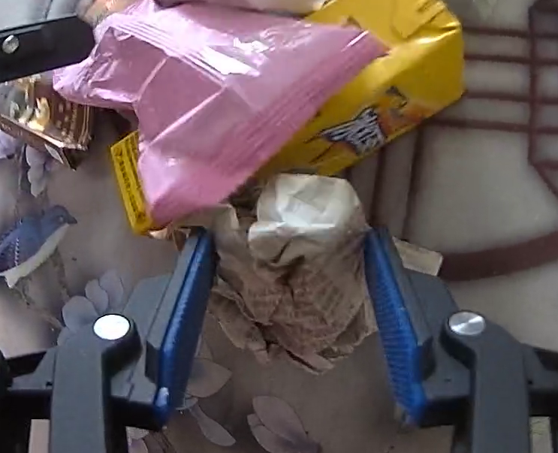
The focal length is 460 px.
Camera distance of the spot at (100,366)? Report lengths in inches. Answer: 2.8 inches
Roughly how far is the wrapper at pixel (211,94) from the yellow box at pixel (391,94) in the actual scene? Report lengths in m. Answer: 0.061 meters
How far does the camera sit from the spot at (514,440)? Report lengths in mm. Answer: 55 millimeters
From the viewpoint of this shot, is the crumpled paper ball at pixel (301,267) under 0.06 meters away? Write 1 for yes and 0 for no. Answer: 0
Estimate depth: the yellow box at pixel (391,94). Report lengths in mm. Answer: 142 millimeters
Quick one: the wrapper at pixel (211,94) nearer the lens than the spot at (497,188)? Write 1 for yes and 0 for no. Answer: 1
